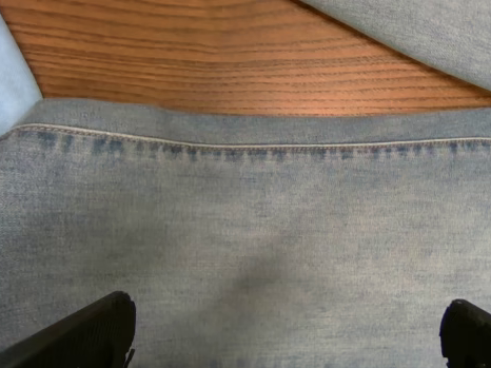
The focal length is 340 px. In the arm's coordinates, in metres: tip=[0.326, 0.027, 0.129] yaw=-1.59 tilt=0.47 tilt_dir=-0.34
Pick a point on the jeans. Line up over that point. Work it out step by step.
Jeans: pixel (293, 235)
Going straight down, the gripper lands at: (257, 237)
Offset right in the picture ≈ 0.024 m
Offset up in the picture ≈ 0.000 m
Picture right, in the arm's axes = (cos(yaw), sin(yaw)) = (cos(-1.59), sin(-1.59)) = (-0.019, -1.000)
Picture up, in the arm's axes = (-sin(yaw), cos(yaw)) = (1.000, -0.019)
Move = offset right × picture right + offset up × picture up = 0.024 × (-0.019, -1.000) + 0.000 × (1.000, -0.019) = (0.000, -0.024) m
New position = tip + move = (0.326, 0.027) + (0.000, -0.024) = (0.326, 0.003) m
Length of the move = √(0.000² + (-0.024)²) = 0.024 m
Lined up before moving (within 0.02 m)? 0.024 ≥ 0.02, so no
